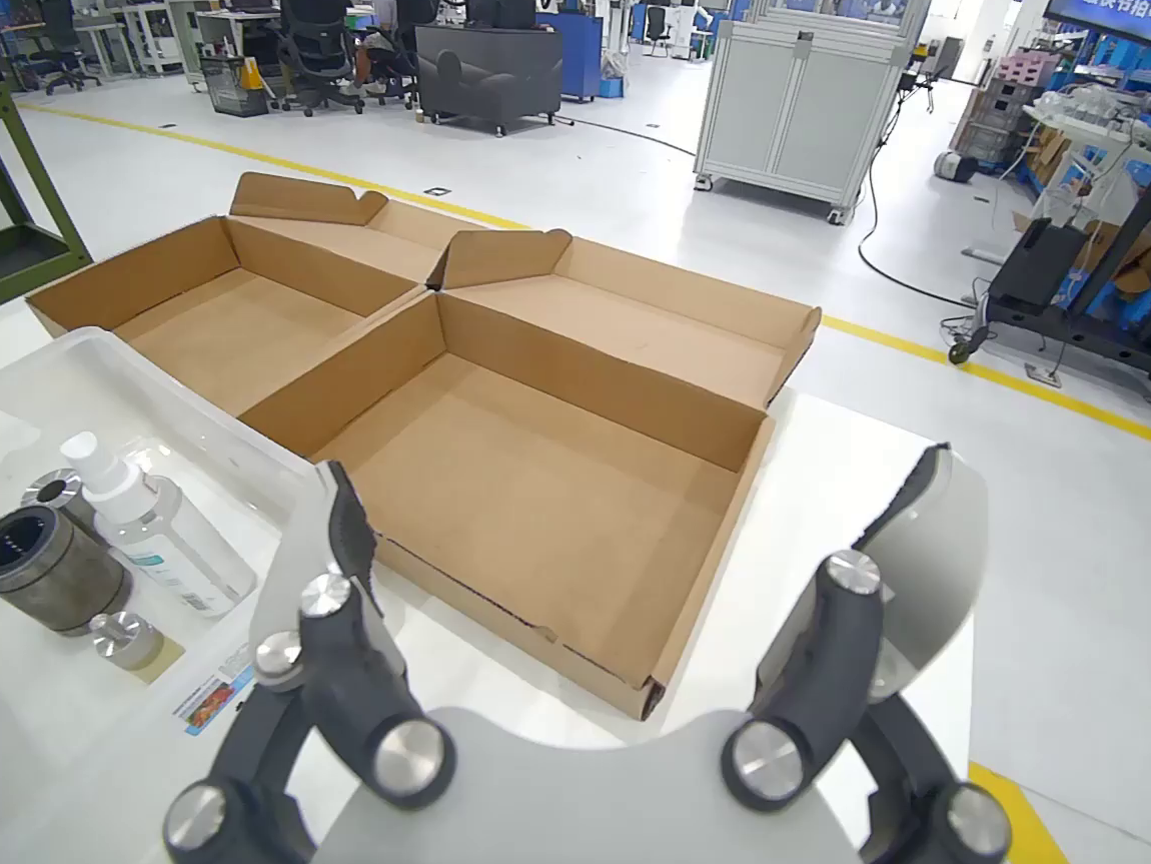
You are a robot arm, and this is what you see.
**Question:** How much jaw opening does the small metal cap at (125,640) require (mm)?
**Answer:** 26 mm

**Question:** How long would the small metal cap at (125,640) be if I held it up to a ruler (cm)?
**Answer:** 3.7 cm

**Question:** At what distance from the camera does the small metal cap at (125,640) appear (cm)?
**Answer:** 23.7 cm

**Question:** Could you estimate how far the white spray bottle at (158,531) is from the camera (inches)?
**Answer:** 9.2 in

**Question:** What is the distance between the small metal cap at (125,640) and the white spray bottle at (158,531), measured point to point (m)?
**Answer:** 0.065 m

